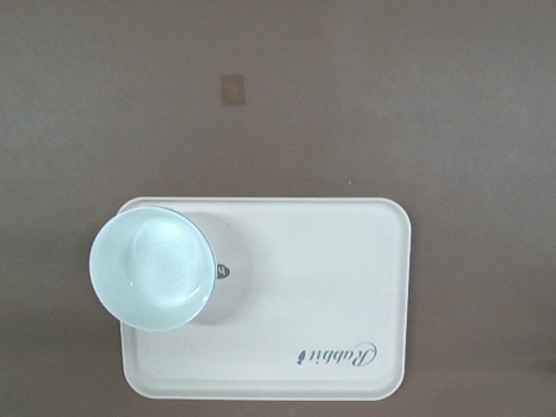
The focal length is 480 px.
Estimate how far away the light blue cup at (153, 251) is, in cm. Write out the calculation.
Physical span ≈ 11.8 cm
Opposite edges: (153, 207), (153, 329)
Span in the image = 329 - 207 = 122 px
Depth = focal length · physical span / span in the image = 480 · 11.8 / 122 = 46.4 cm
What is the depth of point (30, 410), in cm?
54.7
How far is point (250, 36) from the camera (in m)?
0.468
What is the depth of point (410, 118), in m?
0.481
